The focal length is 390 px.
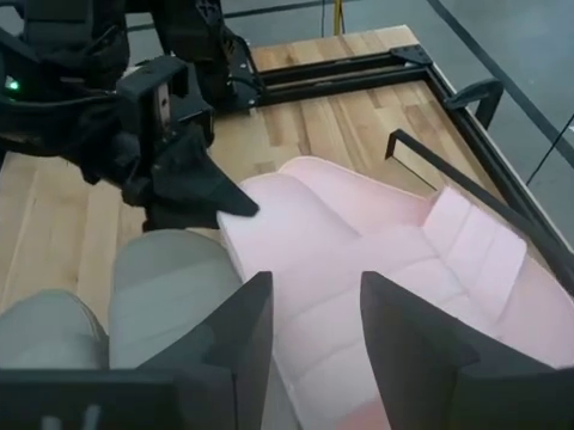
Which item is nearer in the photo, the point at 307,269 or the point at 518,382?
the point at 518,382

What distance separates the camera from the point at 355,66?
0.708 m

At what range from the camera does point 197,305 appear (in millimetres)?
253

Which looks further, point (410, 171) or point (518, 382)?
point (410, 171)

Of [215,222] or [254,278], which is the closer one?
[254,278]

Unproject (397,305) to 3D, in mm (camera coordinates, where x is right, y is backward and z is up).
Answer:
(24, -82, -19)

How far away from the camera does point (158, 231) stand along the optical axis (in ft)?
1.027

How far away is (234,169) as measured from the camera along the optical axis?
0.583 m

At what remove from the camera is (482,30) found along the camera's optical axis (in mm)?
2327

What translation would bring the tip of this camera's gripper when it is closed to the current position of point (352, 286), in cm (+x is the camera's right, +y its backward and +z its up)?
(2.9, -12.2, -2.3)

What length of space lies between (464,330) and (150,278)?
24.8 cm

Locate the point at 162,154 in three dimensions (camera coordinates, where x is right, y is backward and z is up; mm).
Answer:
(-87, -268, 42)

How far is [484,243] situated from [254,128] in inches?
18.09

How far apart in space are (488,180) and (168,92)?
465 mm

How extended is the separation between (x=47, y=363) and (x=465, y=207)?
0.288 metres

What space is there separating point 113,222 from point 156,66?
34.3cm

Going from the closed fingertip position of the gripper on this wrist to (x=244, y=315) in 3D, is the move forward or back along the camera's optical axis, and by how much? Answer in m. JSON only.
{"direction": "back", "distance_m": 0.033}

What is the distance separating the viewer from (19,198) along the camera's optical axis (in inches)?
22.43

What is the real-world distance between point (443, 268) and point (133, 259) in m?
0.221

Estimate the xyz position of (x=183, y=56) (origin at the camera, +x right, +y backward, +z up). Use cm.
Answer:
(-15.0, -55.9, 22.9)

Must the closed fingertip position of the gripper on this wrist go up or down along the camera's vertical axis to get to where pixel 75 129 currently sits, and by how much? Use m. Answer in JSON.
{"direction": "up", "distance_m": 0.081}

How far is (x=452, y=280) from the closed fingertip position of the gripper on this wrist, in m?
0.150

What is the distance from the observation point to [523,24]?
234.2 centimetres

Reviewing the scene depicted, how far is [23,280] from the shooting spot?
1.594ft

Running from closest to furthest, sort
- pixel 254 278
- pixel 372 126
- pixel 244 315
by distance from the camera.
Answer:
pixel 244 315 < pixel 254 278 < pixel 372 126

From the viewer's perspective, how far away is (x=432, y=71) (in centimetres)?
67.7

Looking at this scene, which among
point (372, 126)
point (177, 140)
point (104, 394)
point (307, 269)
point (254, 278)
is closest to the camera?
point (104, 394)
